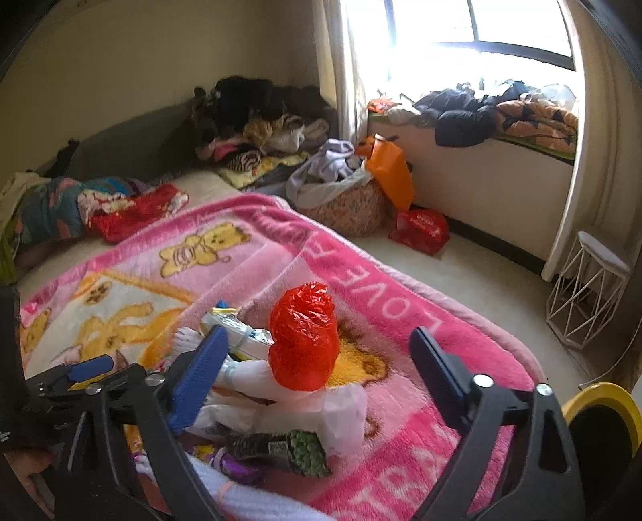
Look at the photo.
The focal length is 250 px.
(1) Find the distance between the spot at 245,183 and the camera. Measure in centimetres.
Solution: 143.5 centimetres.
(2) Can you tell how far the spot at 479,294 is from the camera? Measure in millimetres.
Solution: 970 millimetres.
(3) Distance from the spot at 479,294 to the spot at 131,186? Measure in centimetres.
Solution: 196.5 centimetres.
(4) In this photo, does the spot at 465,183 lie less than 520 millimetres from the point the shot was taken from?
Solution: No.
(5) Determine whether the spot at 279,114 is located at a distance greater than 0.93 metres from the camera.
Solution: Yes.
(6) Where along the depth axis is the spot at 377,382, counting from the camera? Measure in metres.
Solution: 0.220 metres.
